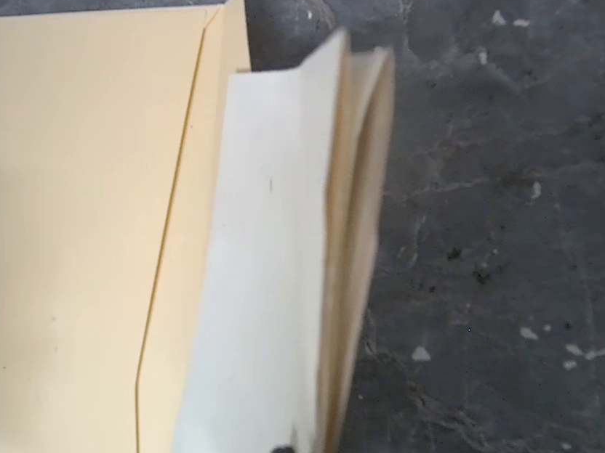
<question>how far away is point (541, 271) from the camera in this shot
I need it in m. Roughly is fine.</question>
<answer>Around 0.12 metres.</answer>
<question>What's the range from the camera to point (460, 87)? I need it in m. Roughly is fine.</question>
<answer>Around 0.13 metres.</answer>
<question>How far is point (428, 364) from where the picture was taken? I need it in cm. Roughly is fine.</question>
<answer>Around 13 centimetres.</answer>
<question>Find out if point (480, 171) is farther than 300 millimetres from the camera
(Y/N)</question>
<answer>N.</answer>
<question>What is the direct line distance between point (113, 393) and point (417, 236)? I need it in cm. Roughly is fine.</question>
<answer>Around 10 centimetres.</answer>
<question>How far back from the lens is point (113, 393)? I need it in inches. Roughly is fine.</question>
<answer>Around 6 inches.</answer>
